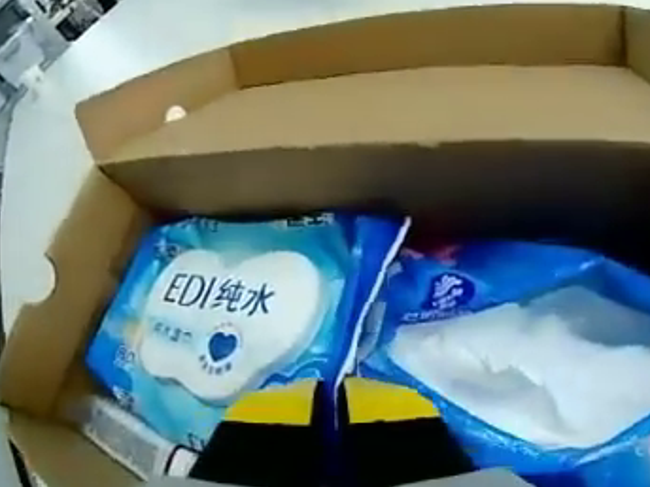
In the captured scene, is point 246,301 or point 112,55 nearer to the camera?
point 246,301

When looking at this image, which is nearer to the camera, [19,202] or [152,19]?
[19,202]

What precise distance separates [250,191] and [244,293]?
4.4 cm

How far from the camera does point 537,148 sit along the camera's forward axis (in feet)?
0.322

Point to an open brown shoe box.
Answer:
[412,119]

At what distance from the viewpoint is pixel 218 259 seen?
18.9cm

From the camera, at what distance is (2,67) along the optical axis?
1.363 metres

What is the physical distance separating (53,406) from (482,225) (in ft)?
0.758

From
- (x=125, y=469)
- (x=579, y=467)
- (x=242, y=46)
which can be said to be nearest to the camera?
(x=579, y=467)

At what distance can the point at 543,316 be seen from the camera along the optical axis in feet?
0.343

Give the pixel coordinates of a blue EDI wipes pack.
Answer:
[218,316]

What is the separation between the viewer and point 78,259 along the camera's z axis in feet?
0.619

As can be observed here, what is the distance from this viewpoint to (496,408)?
9.8 cm

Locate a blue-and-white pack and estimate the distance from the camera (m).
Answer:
(545, 359), 0.098 m

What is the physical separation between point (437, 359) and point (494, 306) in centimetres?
2.4

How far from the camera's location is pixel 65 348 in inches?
7.08

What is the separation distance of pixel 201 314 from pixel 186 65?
0.608 ft

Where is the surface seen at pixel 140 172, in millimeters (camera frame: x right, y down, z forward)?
(-95, -35, 188)

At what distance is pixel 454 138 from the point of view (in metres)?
0.109

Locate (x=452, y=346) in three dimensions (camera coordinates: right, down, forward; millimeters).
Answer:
(38, 32, 114)
